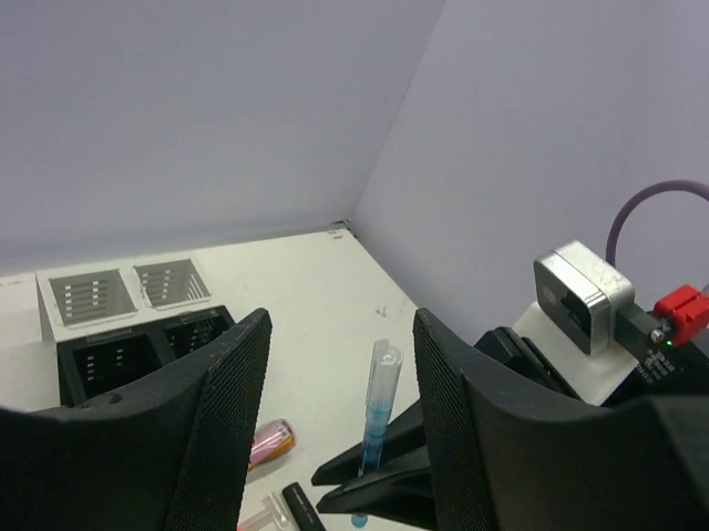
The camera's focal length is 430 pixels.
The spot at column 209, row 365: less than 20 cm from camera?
Yes

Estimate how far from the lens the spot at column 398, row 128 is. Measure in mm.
964 mm

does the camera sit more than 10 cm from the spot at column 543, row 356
Yes

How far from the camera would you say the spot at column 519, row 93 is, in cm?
75.4 cm

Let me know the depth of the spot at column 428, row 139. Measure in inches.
35.8 in

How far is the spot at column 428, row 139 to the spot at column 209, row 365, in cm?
88.1 cm

